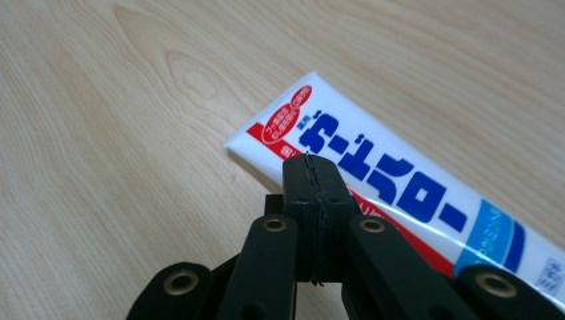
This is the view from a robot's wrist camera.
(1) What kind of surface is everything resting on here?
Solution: It is a light brown surface with a wood-grain pattern, like a tabletop.
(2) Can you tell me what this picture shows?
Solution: A black gripper reaches toward a white, blue and red tube with Japanese writing lying on a light wood-grain surface.
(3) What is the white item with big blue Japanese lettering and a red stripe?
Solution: It looks like a tube of toothpaste.
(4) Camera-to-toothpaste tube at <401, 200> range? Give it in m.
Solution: About 0.126 m.
